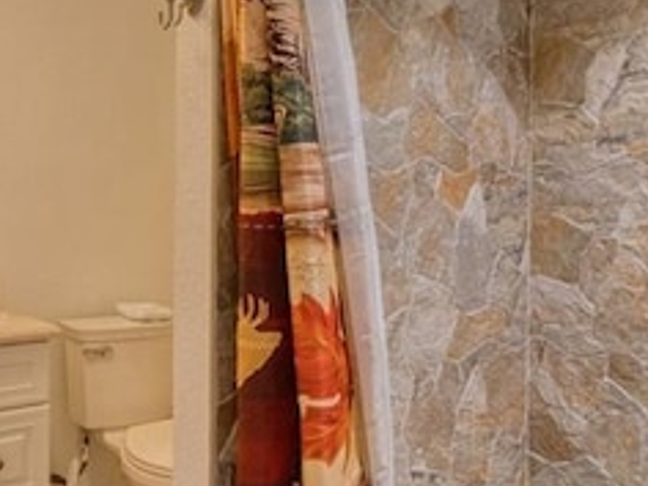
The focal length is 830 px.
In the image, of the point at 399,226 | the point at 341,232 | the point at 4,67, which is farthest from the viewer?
the point at 4,67

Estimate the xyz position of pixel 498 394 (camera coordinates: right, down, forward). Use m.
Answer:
(0.42, 0.37, 2.09)

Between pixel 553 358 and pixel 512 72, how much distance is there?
710 millimetres

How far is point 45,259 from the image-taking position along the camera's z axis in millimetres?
2804

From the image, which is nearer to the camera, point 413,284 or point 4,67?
point 413,284

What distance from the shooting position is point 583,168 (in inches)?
80.2

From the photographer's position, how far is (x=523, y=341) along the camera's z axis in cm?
214

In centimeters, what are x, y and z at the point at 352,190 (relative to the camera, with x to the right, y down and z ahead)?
(4, -9, 139)

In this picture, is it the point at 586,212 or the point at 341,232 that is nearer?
the point at 341,232

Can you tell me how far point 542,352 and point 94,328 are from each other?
1412mm

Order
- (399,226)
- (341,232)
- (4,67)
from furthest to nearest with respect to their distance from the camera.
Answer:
(4,67), (399,226), (341,232)

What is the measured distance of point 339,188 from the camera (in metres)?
1.38

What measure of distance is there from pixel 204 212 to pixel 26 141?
1472 millimetres

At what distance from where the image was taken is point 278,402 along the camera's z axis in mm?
1414

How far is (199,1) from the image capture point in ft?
4.99

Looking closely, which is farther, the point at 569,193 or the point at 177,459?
the point at 569,193

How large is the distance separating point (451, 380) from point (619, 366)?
1.27 feet

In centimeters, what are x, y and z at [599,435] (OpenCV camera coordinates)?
(64, 45, 203)

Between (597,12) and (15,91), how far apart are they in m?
1.82

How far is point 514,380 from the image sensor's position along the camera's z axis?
2132 millimetres

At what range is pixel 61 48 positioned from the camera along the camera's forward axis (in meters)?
2.80

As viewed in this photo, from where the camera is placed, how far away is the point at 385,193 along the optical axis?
1.80 metres

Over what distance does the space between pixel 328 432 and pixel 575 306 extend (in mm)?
942
